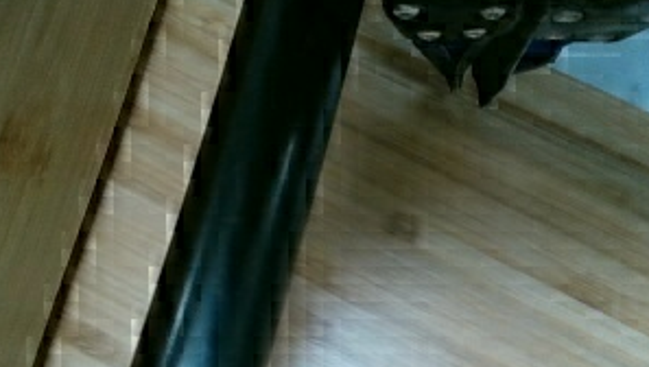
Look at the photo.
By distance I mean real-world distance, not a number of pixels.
> How far are point (x=348, y=265) and point (x=464, y=215) from each other? A rough figure will do.
36 mm
> For the log: distance between point (x=210, y=62) and point (x=505, y=160)? A rough figure will do.
89 mm
> what depth is point (x=505, y=160) at
A rough figure will do.
192 mm
> Tell me the distance between the camera and point (x=158, y=232). A rough figure will do.
186 mm
> From the viewpoint of this shot, is point (x=210, y=62) under 120 mm away? (Y/N)
N
> I want to know how far point (x=512, y=127) is from the camera. A rough figure will do.
195 mm
